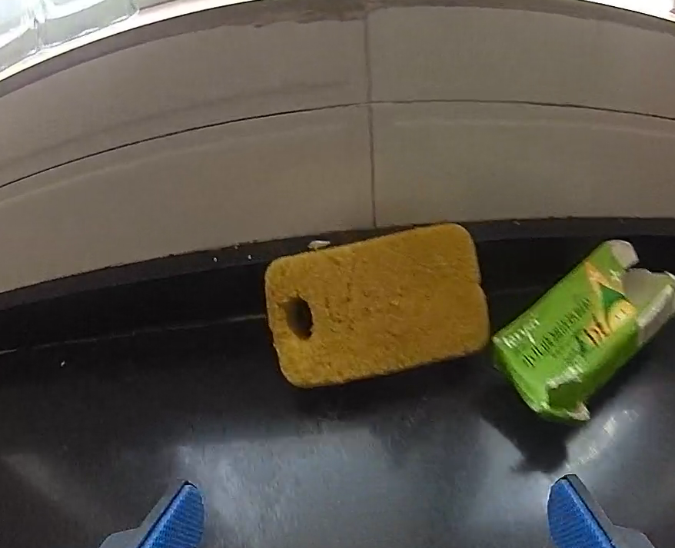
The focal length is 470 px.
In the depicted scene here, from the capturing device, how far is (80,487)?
196mm

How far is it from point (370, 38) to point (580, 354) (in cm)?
16.6

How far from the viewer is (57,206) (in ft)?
0.758

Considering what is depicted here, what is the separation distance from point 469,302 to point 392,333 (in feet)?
0.133

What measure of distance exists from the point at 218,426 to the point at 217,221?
0.108 metres

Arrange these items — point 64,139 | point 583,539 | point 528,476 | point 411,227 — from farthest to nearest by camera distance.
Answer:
1. point 411,227
2. point 64,139
3. point 528,476
4. point 583,539

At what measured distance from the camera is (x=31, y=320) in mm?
264

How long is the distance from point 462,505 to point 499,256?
0.457 feet

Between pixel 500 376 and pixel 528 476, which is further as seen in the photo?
pixel 500 376

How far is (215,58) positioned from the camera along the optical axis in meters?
0.194

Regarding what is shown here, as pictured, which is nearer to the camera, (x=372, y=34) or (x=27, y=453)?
(x=372, y=34)

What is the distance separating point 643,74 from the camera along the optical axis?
0.650 ft

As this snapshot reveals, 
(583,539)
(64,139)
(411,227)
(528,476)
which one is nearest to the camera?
(583,539)

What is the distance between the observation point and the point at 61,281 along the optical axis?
0.856 feet

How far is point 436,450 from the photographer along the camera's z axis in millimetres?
198

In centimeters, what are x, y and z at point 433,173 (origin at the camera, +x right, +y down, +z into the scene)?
(4.9, -5.4, 24.1)

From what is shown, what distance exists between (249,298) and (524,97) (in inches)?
7.23

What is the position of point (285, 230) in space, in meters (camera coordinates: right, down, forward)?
(-0.028, -0.024, 0.258)

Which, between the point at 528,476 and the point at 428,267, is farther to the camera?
the point at 428,267

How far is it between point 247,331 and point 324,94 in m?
0.137

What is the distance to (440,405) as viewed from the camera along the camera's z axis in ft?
0.709

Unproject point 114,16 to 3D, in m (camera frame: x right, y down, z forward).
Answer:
(-0.119, -0.143, 0.206)

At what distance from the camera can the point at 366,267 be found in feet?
0.718
